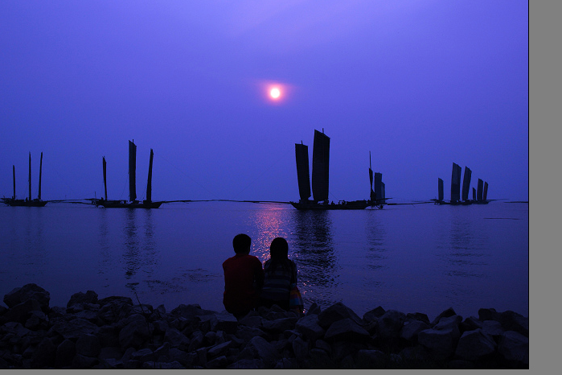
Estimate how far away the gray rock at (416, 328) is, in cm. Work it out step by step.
Edge pixels: (402, 338), (423, 321)
True size ≈ 27.0 cm
Apparent size = √((423 − 402)² + (338 − 321)²) = 27 px
Focal length ≈ 370 px
Distance from the camera = focal length × true size / apparent size = 370 × 27.0 / 27 = 370.0 cm
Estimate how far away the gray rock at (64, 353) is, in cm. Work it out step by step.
Edge pixels: (66, 339), (66, 368)
True size ≈ 29.5 cm
Apparent size = 368 − 339 = 29 px
Distance from the camera = focal length × true size / apparent size = 370 × 29.5 / 29 = 376.4 cm
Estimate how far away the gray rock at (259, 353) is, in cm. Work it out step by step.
Edge pixels: (245, 346), (278, 359)
True size ≈ 35.1 cm
Apparent size = √((278 − 245)² + (359 − 346)²) = 35 px
Distance from the camera = focal length × true size / apparent size = 370 × 35.1 / 35 = 371.1 cm
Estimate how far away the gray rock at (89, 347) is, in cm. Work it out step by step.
Edge pixels: (75, 345), (100, 345)
True size ≈ 26.5 cm
Apparent size = 100 − 75 = 25 px
Distance from the camera = focal length × true size / apparent size = 370 × 26.5 / 25 = 392.2 cm
